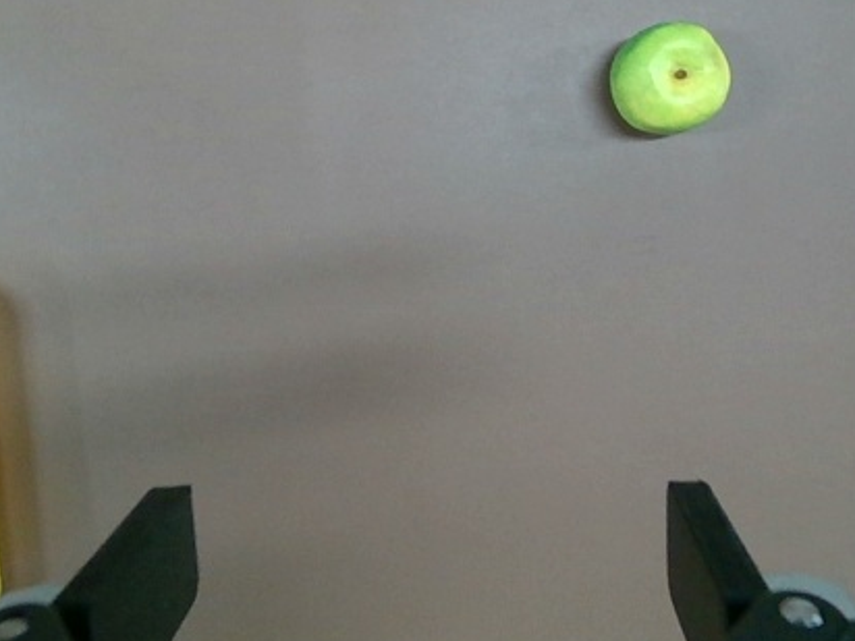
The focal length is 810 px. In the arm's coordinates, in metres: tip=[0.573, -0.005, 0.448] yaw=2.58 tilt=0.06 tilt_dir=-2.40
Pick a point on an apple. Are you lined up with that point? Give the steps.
Apple: pixel (671, 79)
Where the gripper would land: (456, 248)
Gap right in the image ≈ 0.150 m
Gap up in the image ≈ 0.120 m
Image right, in the arm's axes = (cos(yaw), sin(yaw)) = (cos(2.58), sin(2.58)) = (-0.846, 0.533)
Image up, in the arm's axes = (-sin(yaw), cos(yaw)) = (-0.533, -0.846)
Move = gap right × image right + gap up × image up = 0.150 × (-0.846, 0.533) + 0.120 × (-0.533, -0.846) = (-0.191, -0.022) m
Target = tip + move = (0.573, -0.005) + (-0.191, -0.022) = (0.382, -0.027) m
Length of the move = √((-0.191)² + (-0.022)²) = 0.192 m
Lined up (within 0.02 m)? 0.192 ≥ 0.02, so no
